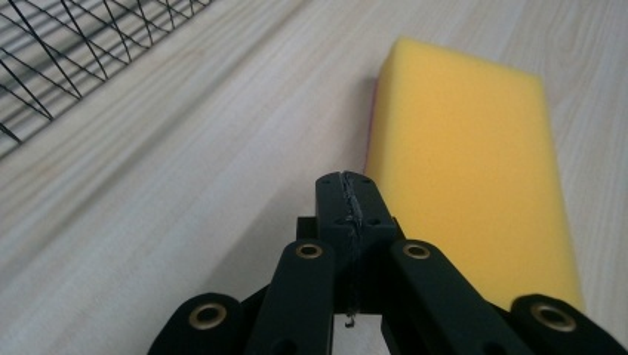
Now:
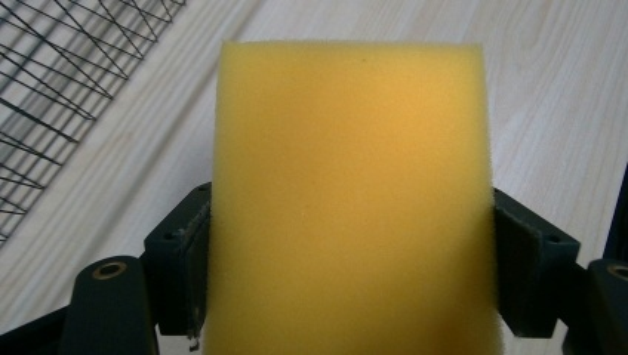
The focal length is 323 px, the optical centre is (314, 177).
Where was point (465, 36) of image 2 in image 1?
[513, 33]
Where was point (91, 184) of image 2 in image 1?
[154, 87]
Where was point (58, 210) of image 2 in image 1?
[114, 105]
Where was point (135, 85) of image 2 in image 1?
[213, 13]
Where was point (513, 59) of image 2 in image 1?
[555, 57]
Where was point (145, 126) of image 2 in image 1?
[219, 47]
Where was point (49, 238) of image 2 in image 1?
[98, 130]
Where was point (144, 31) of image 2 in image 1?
out of view
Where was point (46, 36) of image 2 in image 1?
out of view
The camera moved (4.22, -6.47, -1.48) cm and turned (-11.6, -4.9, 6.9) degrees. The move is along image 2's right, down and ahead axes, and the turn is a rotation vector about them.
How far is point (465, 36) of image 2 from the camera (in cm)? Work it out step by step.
In image 1: (513, 33)
Lens distortion: small
With the camera's turn undone = (513, 33) rotated by (11.6, 4.9, -6.9) degrees = (557, -98)
Shift in y = -98 − 36 = -134 px
Pixels from centre = -98 − 177 = -275 px
Depth = (focal length × move down − pixels from centre × move ahead) / shift = (323 × (-6.47) − (-275) × (-1.48)) / (-134) = (-2089.81 − 407) / (-134) = -2496.81 / (-134) = 18.6 cm
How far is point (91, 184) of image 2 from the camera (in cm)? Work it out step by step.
In image 1: (154, 87)
Lens distortion: small
With the camera's turn undone = (154, 87) rotated by (11.6, 4.9, -6.9) degrees = (163, 37)
Shift in y = 37 − 184 = -147 px
Pixels from centre = 37 − 177 = -140 px
Depth = (focal length × move down − pixels from centre × move ahead) / shift = (323 × (-6.47) − (-140) × (-1.48)) / (-147) = (-2089.81 − 207.2) / (-147) = -2297.01 / (-147) = 15.6 cm
